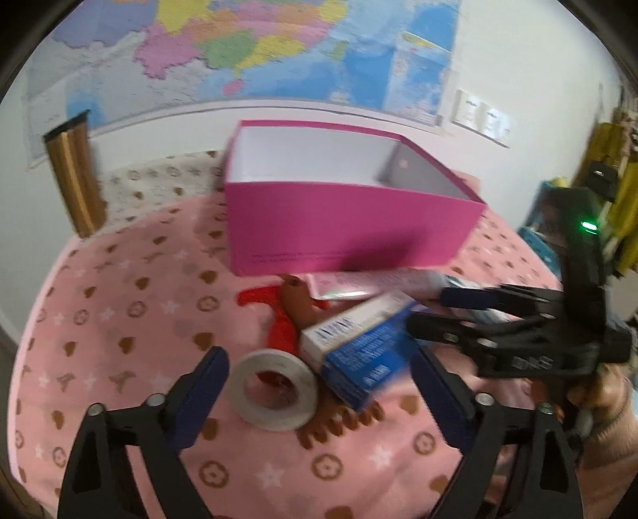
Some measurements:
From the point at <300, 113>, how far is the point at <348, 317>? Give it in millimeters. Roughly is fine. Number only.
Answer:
375
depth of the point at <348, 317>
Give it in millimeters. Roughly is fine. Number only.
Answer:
175
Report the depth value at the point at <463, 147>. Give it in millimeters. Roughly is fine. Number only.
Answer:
464
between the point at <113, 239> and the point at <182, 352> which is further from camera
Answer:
point at <113, 239>
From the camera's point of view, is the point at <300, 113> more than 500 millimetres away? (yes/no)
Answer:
no
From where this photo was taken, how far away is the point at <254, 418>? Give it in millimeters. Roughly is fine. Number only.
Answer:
152
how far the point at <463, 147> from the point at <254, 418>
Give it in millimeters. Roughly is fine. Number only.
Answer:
662
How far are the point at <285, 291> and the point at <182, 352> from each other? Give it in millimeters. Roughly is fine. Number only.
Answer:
106
